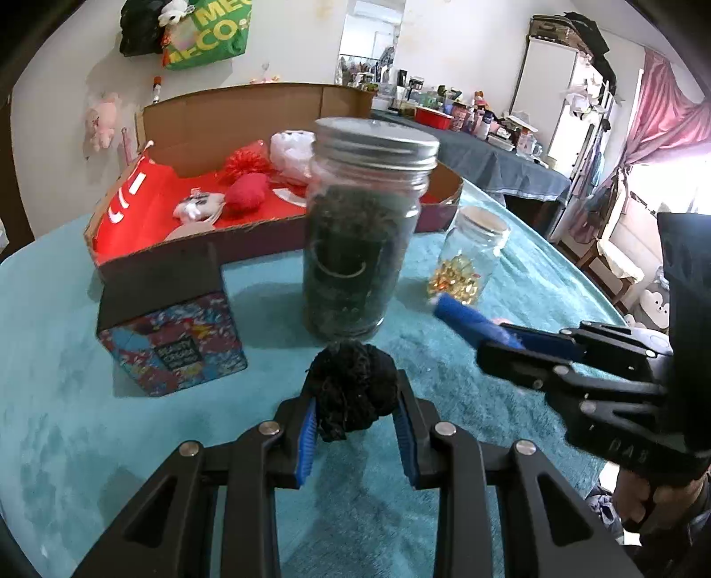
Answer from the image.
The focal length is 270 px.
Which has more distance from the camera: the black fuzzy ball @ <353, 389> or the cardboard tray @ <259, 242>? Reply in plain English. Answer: Looking at the cardboard tray @ <259, 242> and the black fuzzy ball @ <353, 389>, the one further back is the cardboard tray.
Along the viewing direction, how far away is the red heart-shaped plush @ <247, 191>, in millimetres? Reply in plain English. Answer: The red heart-shaped plush @ <247, 191> appears at a camera distance of 244 mm.
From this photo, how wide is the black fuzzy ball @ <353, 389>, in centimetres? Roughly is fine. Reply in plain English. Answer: Side to side, the width of the black fuzzy ball @ <353, 389> is about 3 cm.
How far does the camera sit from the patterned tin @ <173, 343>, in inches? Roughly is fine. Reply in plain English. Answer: The distance from the camera to the patterned tin @ <173, 343> is 4 in.
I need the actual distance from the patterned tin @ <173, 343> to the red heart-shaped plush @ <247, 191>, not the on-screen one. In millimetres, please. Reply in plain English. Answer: The patterned tin @ <173, 343> and the red heart-shaped plush @ <247, 191> are 193 mm apart.
